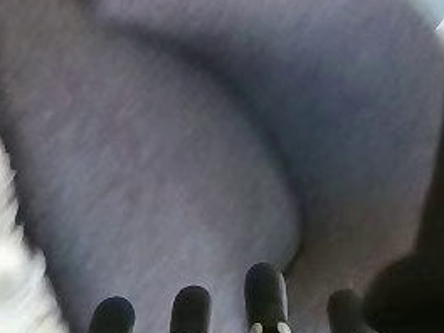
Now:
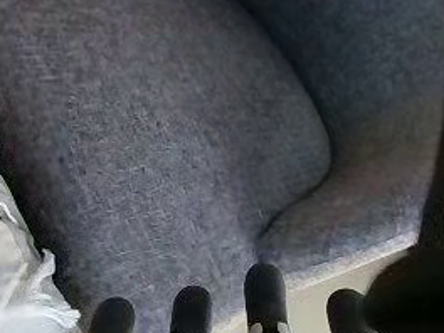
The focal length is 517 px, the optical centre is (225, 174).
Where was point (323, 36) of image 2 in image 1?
[297, 122]
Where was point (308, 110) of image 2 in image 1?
[281, 189]
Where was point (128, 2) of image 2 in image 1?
[142, 104]
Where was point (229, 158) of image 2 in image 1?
[224, 250]
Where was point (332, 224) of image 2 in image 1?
[315, 321]
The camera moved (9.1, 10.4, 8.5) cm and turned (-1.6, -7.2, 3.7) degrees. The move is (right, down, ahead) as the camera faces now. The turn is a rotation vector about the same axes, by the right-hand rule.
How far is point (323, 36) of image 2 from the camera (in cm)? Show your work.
Same point in image 1: (297, 122)
Lens distortion: small
Without the rotation = (297, 122) rotated by (1.6, 7.2, -3.7) degrees = (361, 99)
Parallax in y = 99 − 36 = 63 px
Pixels from centre = 99 − 174 = -75 px
Depth = (focal length × move down − pixels from centre × move ahead) / parallax = (517 × 10.4 − (-75) × 8.5) / 63 = (5376.8 − (-637.5)) / 63 = 6014.3 / 63 = 95.5 cm
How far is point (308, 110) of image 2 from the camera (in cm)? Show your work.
Same point in image 1: (281, 189)
Lens distortion: small
Without the rotation = (281, 189) rotated by (1.6, 7.2, -3.7) degrees = (348, 169)
Parallax in y = 169 − 110 = 59 px
Pixels from centre = 169 − 174 = -5 px
Depth = (focal length × move down − pixels from centre × move ahead) / parallax = (517 × 10.4 − (-5) × 8.5) / 59 = (5376.8 − (-42.5)) / 59 = 5419.3 / 59 = 91.9 cm
